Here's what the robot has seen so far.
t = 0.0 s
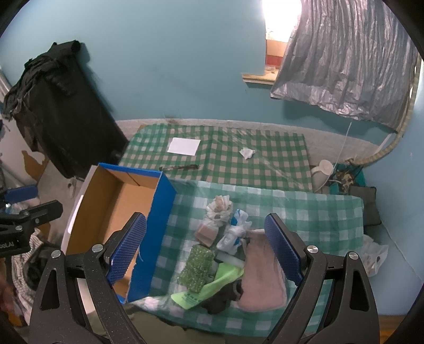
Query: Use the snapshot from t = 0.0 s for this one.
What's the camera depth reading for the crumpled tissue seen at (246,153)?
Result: 87.8 cm
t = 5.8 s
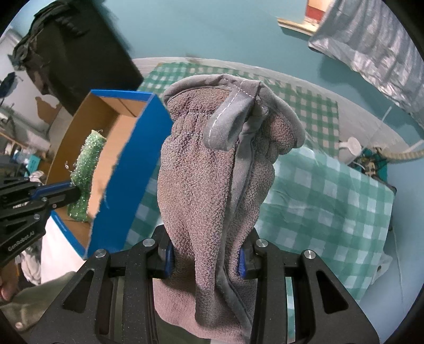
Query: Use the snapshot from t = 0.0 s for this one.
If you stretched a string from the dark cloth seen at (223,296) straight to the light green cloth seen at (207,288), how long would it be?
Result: 4.2 cm
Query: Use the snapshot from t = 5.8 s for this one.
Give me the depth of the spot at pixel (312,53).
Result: 46.1 cm
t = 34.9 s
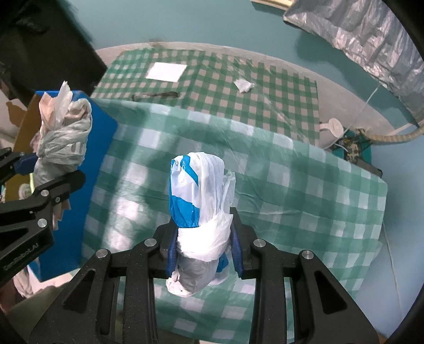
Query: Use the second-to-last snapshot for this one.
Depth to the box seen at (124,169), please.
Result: 23.8 cm
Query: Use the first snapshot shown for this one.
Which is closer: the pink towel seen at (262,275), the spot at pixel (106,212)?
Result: The pink towel seen at (262,275)
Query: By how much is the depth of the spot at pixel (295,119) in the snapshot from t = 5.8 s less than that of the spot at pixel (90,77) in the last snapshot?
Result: 73.6 cm
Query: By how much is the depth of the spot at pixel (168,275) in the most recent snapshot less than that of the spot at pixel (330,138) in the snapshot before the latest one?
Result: 52.0 cm
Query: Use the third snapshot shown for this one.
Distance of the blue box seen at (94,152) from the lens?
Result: 21.9 cm
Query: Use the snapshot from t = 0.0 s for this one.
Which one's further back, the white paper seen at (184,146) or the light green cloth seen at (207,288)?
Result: The white paper
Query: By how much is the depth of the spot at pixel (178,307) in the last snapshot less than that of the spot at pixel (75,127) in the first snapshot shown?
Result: 60.6 cm
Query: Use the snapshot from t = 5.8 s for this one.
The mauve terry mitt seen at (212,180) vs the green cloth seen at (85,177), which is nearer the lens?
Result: The mauve terry mitt
